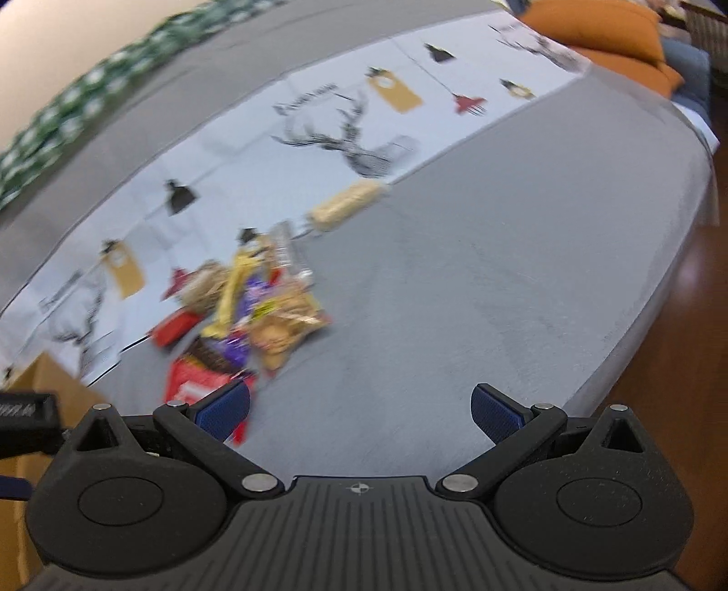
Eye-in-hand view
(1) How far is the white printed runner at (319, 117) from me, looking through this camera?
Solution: 54.3cm
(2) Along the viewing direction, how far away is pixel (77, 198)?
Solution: 45.0cm
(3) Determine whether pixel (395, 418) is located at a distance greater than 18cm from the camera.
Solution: yes
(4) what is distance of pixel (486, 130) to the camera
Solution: 51.6cm
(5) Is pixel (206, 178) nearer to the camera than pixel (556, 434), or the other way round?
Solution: pixel (556, 434)
